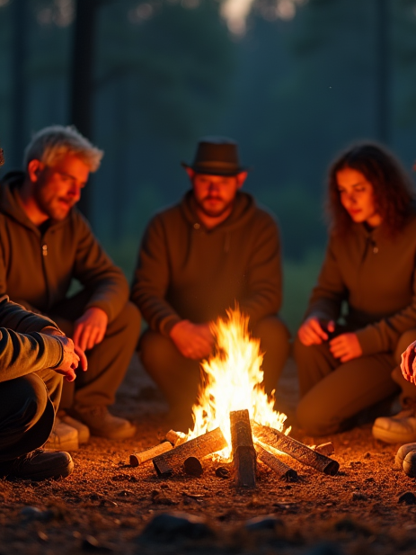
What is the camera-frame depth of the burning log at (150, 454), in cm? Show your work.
Edges: (130, 462), (172, 444)
True size across the line of sight ≈ 25.4 cm
Size in pixels = √((172 − 130)² + (462 − 444)²) = 46 px
Focal length ≈ 870 px
Depth = focal length × true size ÷ size in pixels = 870 × 25.4 ÷ 46 = 480.4 cm
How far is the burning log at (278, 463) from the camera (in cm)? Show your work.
Edges: (254, 445), (297, 478)
True size across the line of sight ≈ 28.5 cm
Size in pixels = √((297 − 254)² + (478 − 445)²) = 54 px
Depth = focal length × true size ÷ size in pixels = 870 × 28.5 ÷ 54 = 459.2 cm
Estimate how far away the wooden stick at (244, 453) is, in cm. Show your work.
Edges: (242, 409), (244, 487)
True size across the line of sight ≈ 40.0 cm
Size in pixels = √((244 − 242)² + (487 − 409)²) = 78 px
Depth = focal length × true size ÷ size in pixels = 870 × 40.0 ÷ 78 = 446.2 cm
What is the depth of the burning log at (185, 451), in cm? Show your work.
Edges: (154, 469), (223, 435)
True size across the line of sight ≈ 41.0 cm
Size in pixels = √((223 − 154)² + (469 − 435)²) = 77 px
Depth = focal length × true size ÷ size in pixels = 870 × 41.0 ÷ 77 = 463.2 cm
